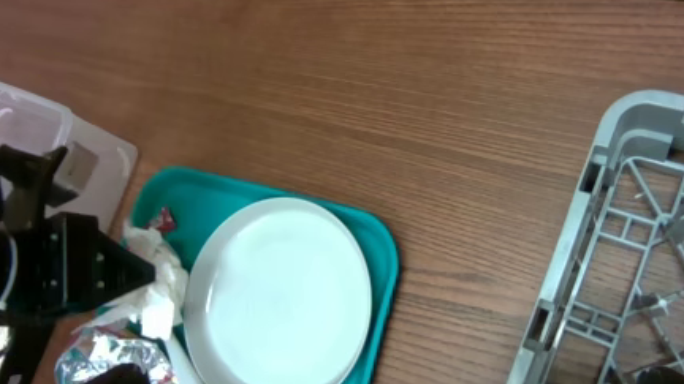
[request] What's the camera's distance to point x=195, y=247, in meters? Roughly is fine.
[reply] 0.52
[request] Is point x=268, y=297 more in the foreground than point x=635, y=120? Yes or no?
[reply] no
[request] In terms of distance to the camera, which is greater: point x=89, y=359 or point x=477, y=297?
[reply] point x=89, y=359
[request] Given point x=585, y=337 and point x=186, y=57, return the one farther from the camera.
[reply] point x=186, y=57
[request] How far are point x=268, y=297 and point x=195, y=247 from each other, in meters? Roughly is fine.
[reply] 0.10
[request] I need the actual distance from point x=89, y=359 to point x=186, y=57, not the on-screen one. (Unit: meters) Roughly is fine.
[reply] 0.33
